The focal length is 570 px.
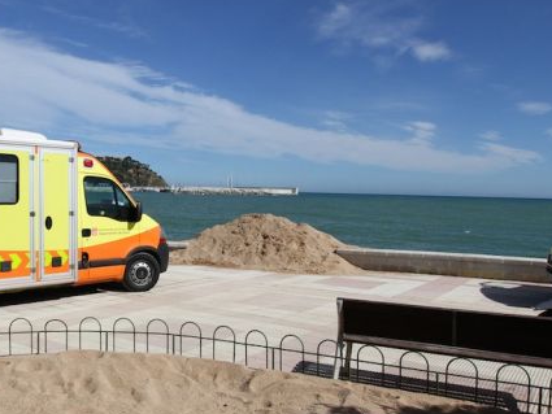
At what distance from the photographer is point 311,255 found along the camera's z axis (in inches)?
564

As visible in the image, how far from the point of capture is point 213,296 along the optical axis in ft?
33.6

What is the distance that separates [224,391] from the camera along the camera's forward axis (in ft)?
16.5

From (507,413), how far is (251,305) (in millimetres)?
5334

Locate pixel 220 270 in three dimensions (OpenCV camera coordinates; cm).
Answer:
(-137, 155, 1367)

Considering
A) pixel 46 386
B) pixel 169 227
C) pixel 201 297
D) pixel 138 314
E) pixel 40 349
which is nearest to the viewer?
pixel 46 386

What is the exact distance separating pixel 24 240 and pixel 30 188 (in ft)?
2.75

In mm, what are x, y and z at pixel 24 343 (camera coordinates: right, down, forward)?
(-3075, 1665, 6695)

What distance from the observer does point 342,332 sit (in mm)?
5637

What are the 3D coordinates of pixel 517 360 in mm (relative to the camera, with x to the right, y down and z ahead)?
(2107, 1345, 5061)

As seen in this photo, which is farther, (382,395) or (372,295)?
(372,295)

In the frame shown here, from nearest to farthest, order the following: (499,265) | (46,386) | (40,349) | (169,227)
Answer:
(46,386) < (40,349) < (499,265) < (169,227)

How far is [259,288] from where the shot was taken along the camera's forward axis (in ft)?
36.7

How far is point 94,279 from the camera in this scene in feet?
32.4

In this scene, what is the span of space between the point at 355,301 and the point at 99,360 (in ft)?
8.68

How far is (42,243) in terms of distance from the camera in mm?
9029

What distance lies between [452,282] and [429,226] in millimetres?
49545

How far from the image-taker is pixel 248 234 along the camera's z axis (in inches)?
608

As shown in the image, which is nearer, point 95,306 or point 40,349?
point 40,349

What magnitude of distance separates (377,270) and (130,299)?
6.81 m

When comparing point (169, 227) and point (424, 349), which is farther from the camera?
point (169, 227)

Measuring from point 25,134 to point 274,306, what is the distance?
496cm

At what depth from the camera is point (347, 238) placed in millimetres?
43110
